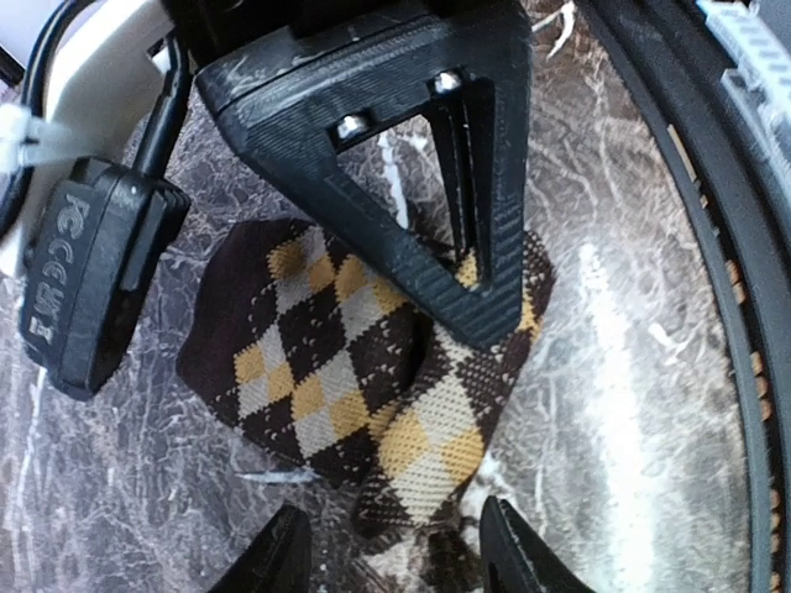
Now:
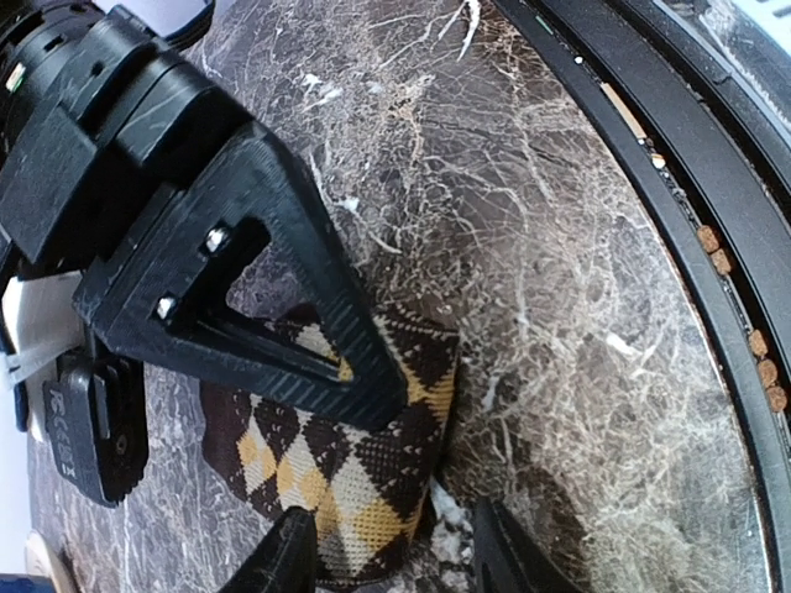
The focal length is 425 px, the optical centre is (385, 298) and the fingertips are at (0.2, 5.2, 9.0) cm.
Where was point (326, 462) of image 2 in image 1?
[372, 385]
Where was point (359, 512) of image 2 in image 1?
[450, 438]
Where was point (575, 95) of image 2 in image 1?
[649, 125]
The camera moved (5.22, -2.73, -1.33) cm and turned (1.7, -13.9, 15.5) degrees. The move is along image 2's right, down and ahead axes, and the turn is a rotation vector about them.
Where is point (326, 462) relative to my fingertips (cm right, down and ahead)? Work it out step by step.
In image 1: (372, 385)
Lens distortion: small
With the camera's turn undone = (372, 385) rotated by (-1.7, 13.9, -15.5) degrees = (502, 387)
Shift in x = 502 - 326 = 176 px
Pixels from centre = 502 - 385 = 117 px
Depth = (focal length * move right - pixels from centre * move ahead) / shift = (425 * 5.22 - 117 * (-1.33)) / 176 = (2218.5 - (-155.61)) / 176 = 2374.11 / 176 = 13.5 cm
Right of the camera: about -2.0 cm
Down from the camera: about 5.5 cm
Offset = (right, down, depth) - fingertips = (-2.0, 5.5, 13.5) - (0.2, 5.2, 9.0) = (-2.2, 0.3, 4.5) cm
If I closed now, would that point be between the fingertips? no
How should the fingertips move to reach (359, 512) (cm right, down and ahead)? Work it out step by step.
In image 1: (450, 438)
Lens distortion: noticeable, but triangulation still works here
With the camera's turn undone = (450, 438) rotated by (-1.7, 13.9, -15.5) degrees = (603, 425)
Shift in x = 603 - 359 = 244 px
Pixels from centre = 603 - 385 = 218 px
Depth = (focal length * move right - pixels from centre * move ahead) / shift = (425 * 5.22 - 218 * (-1.33)) / 244 = (2218.5 - (-289.94)) / 244 = 2508.44 / 244 = 10.3 cm
Right of the camera: about -0.7 cm
Down from the camera: about 5.7 cm
Offset = (right, down, depth) - fingertips = (-0.7, 5.7, 10.3) - (0.2, 5.2, 9.0) = (-0.9, 0.5, 1.3) cm
If I closed now, would that point be between the fingertips? maybe
